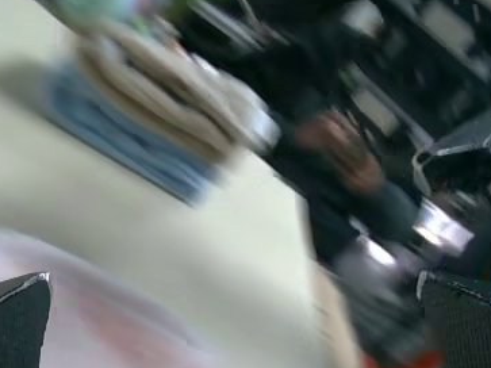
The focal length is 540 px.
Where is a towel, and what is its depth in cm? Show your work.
Position in the image: (73, 106)
Edges: (47, 80), (204, 195)
Apparent span = √((204 - 47)² + (195 - 80)²) = 195 px
Physical span ≈ 15.5 cm
Depth = focal length × physical span / apparent span = 540 × 15.5 / 195 = 42.9 cm
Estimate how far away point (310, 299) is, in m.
0.448
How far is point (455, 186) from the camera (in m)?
0.145
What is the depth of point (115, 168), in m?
0.422
